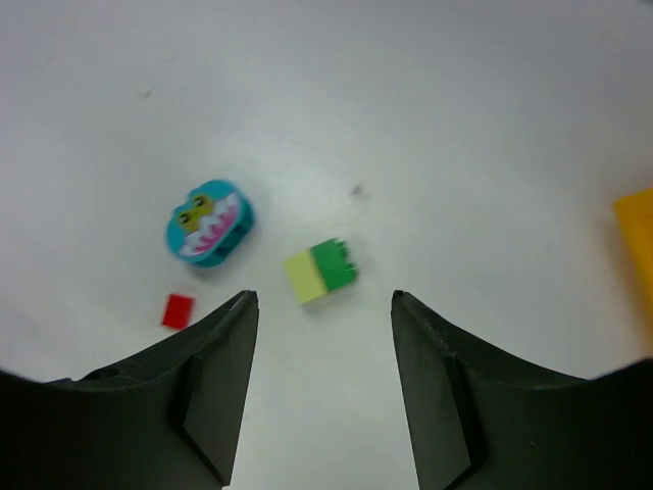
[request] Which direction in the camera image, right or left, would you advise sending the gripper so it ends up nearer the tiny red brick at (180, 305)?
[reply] Left
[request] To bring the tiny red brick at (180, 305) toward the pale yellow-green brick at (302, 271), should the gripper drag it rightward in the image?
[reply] Yes
